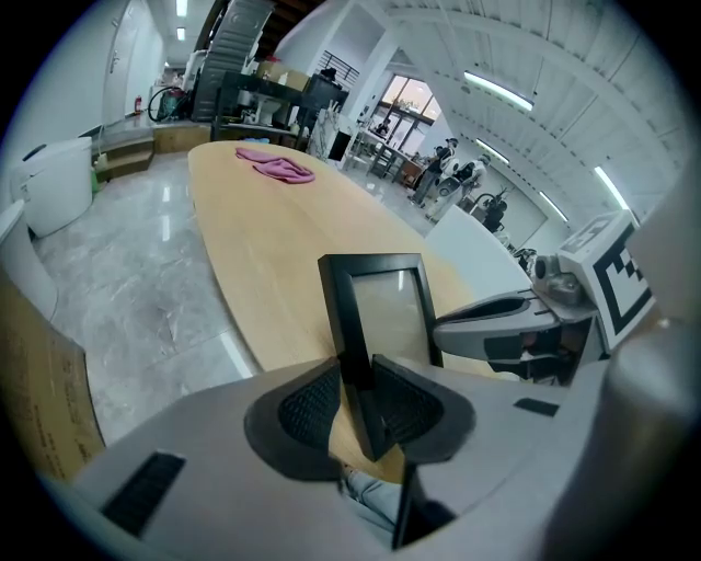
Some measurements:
1. Between point (412, 216) and point (207, 204), what's the distance (cm)? Round it.
268 cm
2. How far back from the lens is the pink cloth located at (276, 165) (cm)? Round it.
33 cm
3. I need the actual distance from the pink cloth located at (276, 165) to point (268, 261), not the on-screen one. Give it in cm. Round it.
31 cm
4. Is point (416, 151) in front of point (417, 265), as seen from the camera? Yes or no?
no
5. Determine whether point (268, 261) is located at a distance greater than 27 cm from the camera. Yes or no?
no
6. Please identify which of point (412, 216) and point (489, 302) is nearest the camera.
point (489, 302)
7. depth of point (371, 163)
Give it in cm. Round it.
330 cm
